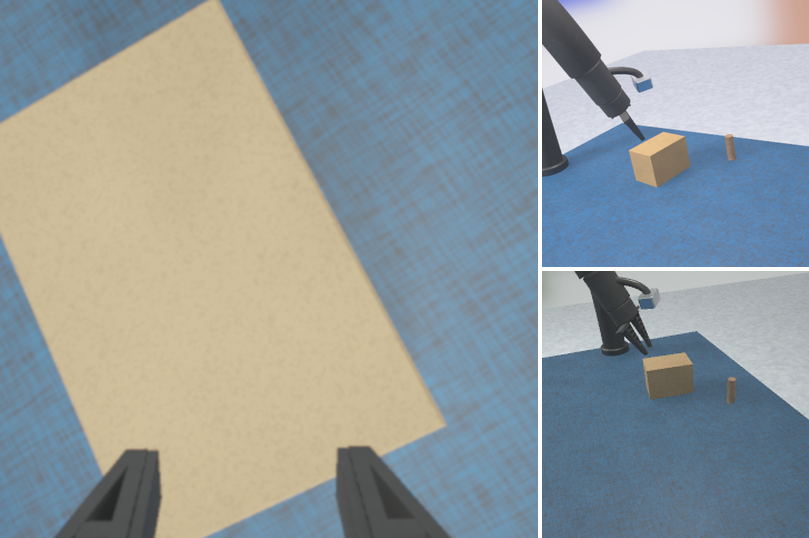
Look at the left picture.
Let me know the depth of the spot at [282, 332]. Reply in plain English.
Seen from the camera, the spot at [282, 332] lies at a depth of 136 millimetres.
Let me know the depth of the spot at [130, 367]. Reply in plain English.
Seen from the camera, the spot at [130, 367] lies at a depth of 140 millimetres.
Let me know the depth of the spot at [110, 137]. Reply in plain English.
Seen from the camera, the spot at [110, 137] lies at a depth of 145 millimetres.
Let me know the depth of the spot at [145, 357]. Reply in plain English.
Seen from the camera, the spot at [145, 357] lies at a depth of 140 millimetres.
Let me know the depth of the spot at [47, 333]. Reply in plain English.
Seen from the camera, the spot at [47, 333] lies at a depth of 144 millimetres.
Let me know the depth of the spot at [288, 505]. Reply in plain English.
Seen from the camera, the spot at [288, 505] lies at a depth of 207 millimetres.
